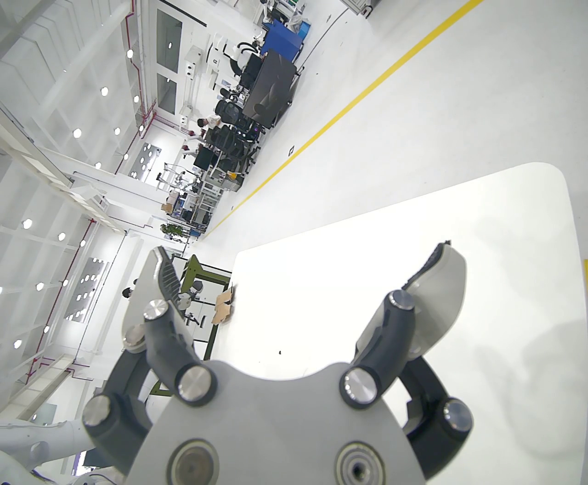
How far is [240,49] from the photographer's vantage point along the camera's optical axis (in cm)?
268.2

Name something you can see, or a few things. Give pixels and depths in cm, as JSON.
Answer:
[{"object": "carton", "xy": [224, 306], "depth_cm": 85.1}, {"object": "desk", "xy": [414, 207], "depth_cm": 30.4}]

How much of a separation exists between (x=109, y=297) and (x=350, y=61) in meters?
7.017

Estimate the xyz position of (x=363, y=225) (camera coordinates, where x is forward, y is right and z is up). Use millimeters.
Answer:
(384, 133, 12)

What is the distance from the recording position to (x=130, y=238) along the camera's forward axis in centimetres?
581.4

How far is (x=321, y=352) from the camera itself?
1.236 ft

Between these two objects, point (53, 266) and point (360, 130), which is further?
point (53, 266)

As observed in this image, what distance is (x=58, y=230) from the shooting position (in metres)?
5.132

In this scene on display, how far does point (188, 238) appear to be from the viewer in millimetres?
5354

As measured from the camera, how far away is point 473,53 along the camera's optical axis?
95.4 cm

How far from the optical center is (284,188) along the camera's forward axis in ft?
7.924

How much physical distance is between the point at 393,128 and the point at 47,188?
6.765 m

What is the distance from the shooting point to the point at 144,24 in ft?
15.914

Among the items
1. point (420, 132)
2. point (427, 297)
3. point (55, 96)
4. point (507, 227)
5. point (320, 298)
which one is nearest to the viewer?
point (427, 297)

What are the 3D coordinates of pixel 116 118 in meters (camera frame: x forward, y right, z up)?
(5.665, -4.643, 3.091)

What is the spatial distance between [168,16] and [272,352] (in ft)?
25.275

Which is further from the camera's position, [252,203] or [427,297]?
[252,203]

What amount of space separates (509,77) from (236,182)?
3547mm
